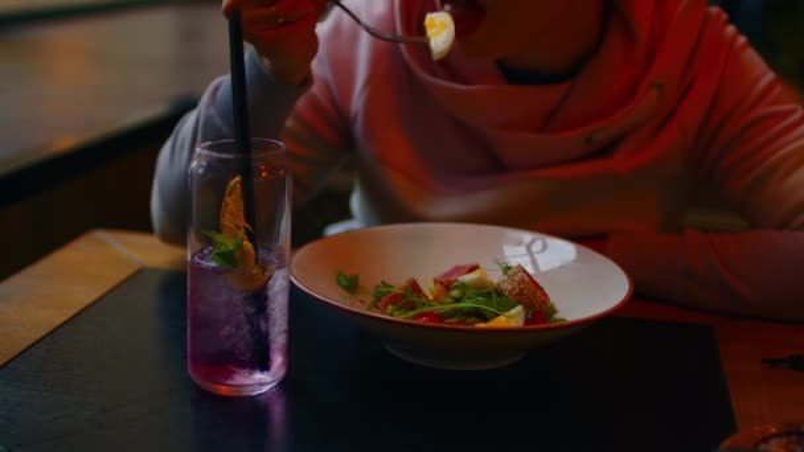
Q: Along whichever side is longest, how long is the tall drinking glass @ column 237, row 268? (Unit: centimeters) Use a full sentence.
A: The real-world length of the tall drinking glass @ column 237, row 268 comes to approximately 15.1 centimeters.
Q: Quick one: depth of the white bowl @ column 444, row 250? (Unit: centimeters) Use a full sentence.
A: In this image, the depth of the white bowl @ column 444, row 250 is roughly 103.0 centimeters.
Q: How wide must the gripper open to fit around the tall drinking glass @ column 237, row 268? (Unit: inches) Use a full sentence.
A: The estimated width of the tall drinking glass @ column 237, row 268 is 2.3 inches.
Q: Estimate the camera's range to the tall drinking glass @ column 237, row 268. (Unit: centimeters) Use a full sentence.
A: From the lens, the tall drinking glass @ column 237, row 268 is about 83.9 centimeters away.
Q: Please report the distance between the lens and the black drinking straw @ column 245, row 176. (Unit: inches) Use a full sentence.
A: The distance from the camera to the black drinking straw @ column 245, row 176 is 33.3 inches.
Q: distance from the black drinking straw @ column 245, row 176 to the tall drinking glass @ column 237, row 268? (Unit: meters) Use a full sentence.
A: distance from the black drinking straw @ column 245, row 176 to the tall drinking glass @ column 237, row 268 is roughly 0.056 meters
